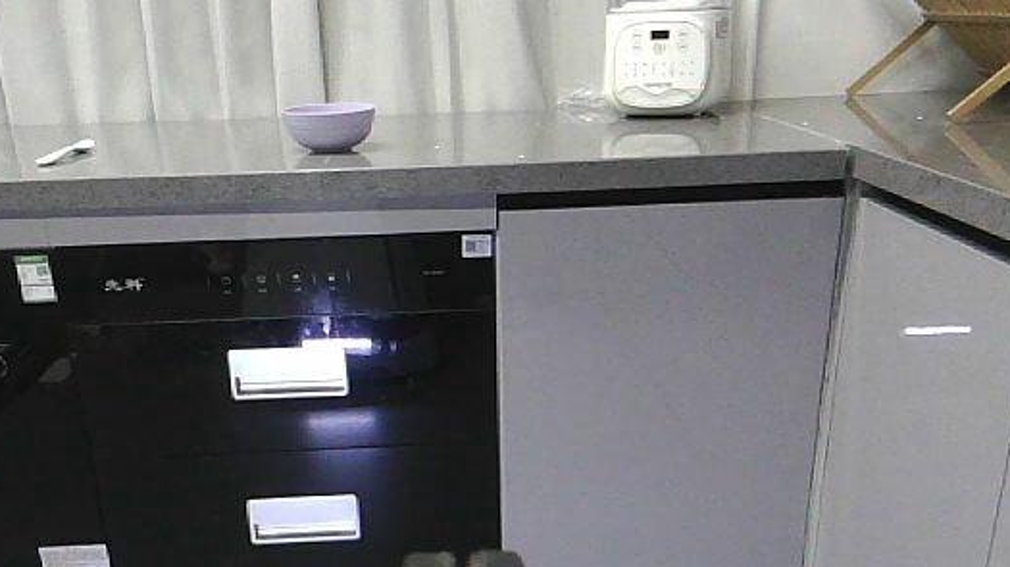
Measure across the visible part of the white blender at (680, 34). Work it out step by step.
Physical size: about 19.4 cm
Edges: (606, 32), (729, 36)
Apparent size = sqrt((729 - 606)^2 + (36 - 32)^2) = 123 px
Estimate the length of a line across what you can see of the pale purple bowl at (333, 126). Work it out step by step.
Physical size: about 11.4 cm
Edges: (287, 126), (370, 126)
Apparent size = 370 - 287 = 83 px
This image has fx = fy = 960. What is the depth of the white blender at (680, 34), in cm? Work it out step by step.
Depth = focal length * physical size / apparent size = 960 * 19.4 / 123 = 151.4 cm
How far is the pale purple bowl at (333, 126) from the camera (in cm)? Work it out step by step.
Depth = focal length * physical size / apparent size = 960 * 11.4 / 83 = 131.9 cm
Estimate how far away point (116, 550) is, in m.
1.447
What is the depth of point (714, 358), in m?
1.341
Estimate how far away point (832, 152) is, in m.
1.217
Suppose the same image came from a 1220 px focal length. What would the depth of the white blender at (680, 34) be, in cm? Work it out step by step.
Depth = focal length * physical size / apparent size = 1220 * 19.4 / 123 = 192.4 cm
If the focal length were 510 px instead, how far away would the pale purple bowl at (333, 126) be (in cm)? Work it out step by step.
Depth = focal length * physical size / apparent size = 510 * 11.4 / 83 = 70.0 cm
